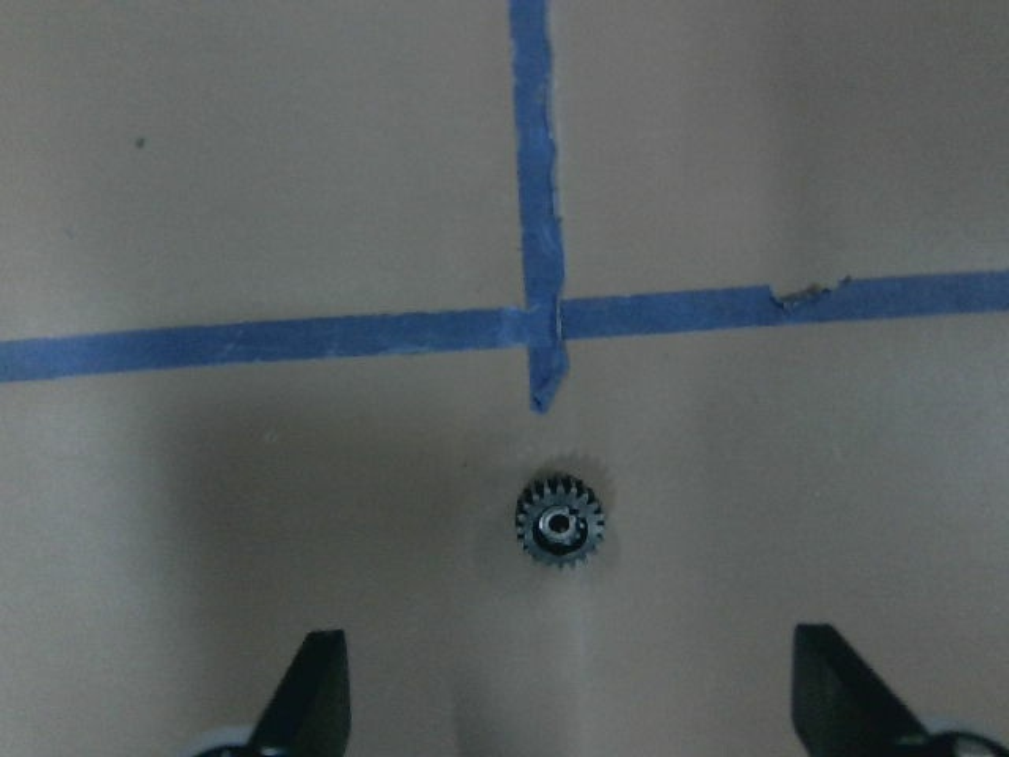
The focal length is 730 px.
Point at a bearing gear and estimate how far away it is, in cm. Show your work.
Location: (558, 513)
Edge pixels: (550, 477), (568, 563)
Size in the image = sqrt((568 - 550)**2 + (563 - 477)**2) = 88 px
Actual size ~ 2.2 cm
Depth = focal length * actual size / size in the image = 730 * 2.2 / 88 = 18.3 cm
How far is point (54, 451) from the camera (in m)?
0.18
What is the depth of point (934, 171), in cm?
17.2
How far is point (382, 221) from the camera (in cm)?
17.3
